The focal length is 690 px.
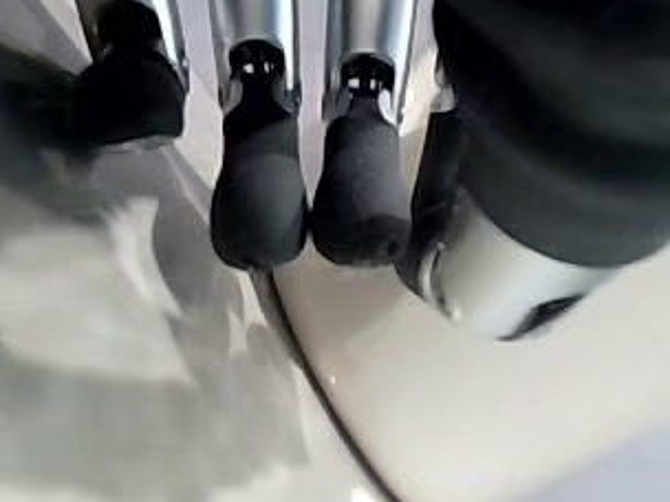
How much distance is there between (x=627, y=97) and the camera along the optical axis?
0.064 meters

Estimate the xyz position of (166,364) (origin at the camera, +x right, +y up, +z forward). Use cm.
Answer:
(-2.7, -1.8, 11.4)

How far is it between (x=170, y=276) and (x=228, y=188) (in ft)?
0.071

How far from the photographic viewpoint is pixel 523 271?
10.0 centimetres

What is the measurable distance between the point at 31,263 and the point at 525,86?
0.226ft

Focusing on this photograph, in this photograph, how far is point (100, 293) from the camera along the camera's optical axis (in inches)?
4.23

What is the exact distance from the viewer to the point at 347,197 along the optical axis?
0.410 feet

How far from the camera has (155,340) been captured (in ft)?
0.379

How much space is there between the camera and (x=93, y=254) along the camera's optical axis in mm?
110

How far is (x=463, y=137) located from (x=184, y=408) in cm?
6.2

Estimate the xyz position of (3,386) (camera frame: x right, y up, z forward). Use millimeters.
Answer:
(-37, -15, 80)

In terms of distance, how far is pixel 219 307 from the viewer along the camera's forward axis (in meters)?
0.147

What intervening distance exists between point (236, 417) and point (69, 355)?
41mm

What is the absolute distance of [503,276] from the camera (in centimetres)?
10.3

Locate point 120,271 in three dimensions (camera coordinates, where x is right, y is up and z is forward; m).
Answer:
(-0.035, -0.003, 0.115)

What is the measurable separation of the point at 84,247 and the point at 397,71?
0.070 metres

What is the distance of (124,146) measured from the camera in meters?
0.127

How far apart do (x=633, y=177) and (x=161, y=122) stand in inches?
3.26
